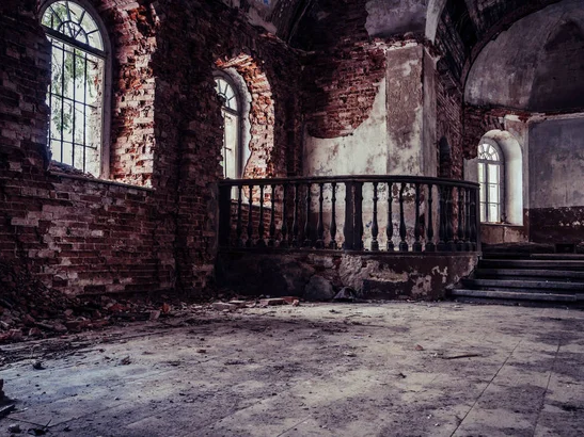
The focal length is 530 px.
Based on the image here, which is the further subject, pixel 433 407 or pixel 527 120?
pixel 527 120

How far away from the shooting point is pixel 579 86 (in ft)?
45.6

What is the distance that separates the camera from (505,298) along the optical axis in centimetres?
678

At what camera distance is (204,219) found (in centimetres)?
745

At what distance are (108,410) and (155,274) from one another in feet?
15.2

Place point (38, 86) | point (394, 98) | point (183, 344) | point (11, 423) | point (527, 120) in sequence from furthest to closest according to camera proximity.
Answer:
point (527, 120)
point (394, 98)
point (38, 86)
point (183, 344)
point (11, 423)

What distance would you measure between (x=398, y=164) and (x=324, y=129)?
1.70 metres

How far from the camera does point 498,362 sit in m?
3.11

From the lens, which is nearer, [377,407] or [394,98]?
[377,407]

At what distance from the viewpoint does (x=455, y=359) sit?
319cm

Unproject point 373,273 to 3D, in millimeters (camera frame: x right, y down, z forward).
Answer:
(1065, 722, 7007)

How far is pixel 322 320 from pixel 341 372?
2130mm

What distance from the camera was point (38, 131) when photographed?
204 inches

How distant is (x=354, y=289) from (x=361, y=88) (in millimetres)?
4423

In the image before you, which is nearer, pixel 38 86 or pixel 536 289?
pixel 38 86

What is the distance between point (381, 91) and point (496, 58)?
5.89 meters

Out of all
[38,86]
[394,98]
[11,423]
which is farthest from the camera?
[394,98]

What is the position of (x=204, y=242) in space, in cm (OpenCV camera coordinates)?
(-123, 34, 744)

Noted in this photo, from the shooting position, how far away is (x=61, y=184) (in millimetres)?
5388

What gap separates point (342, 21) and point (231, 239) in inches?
195

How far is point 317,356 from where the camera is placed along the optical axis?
323 cm

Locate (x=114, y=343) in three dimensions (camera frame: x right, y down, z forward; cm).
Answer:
(-120, 85, 358)

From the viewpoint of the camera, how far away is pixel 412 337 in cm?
402
